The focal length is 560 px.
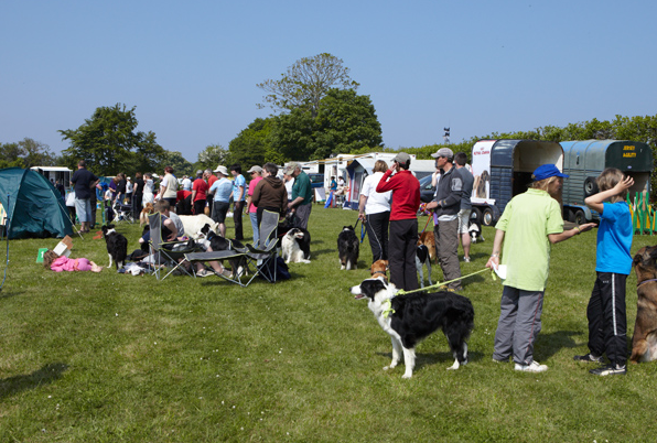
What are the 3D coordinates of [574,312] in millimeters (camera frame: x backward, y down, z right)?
(-6640, 1099, 2978)

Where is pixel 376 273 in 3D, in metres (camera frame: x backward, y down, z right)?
(-5.65, 0.53, 0.49)

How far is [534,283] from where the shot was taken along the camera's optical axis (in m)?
4.49

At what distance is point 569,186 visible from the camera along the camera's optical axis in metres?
15.7

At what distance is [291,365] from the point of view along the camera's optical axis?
16.2 ft

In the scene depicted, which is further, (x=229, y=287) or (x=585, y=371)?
(x=229, y=287)

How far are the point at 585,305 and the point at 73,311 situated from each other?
20.6ft

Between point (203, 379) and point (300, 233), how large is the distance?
5544 mm

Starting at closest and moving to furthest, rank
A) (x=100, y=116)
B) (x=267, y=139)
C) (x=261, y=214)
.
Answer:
1. (x=261, y=214)
2. (x=100, y=116)
3. (x=267, y=139)

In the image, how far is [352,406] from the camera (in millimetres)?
4071

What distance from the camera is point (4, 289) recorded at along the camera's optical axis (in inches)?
318

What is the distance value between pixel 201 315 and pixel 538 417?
4125 millimetres

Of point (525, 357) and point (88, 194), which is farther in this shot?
point (88, 194)

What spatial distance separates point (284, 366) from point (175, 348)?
3.99ft

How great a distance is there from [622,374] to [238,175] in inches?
367

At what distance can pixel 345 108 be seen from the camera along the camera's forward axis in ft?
179

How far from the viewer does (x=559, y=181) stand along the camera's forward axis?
465cm

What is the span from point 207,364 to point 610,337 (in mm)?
3444

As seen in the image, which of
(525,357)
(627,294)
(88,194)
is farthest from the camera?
(88,194)

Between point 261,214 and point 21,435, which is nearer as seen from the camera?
point 21,435

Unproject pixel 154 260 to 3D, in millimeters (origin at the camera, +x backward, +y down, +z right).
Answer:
(-9304, 634, -2806)

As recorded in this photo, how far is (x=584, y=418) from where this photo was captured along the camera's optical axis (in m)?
3.78

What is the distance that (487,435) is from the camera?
3.57 metres
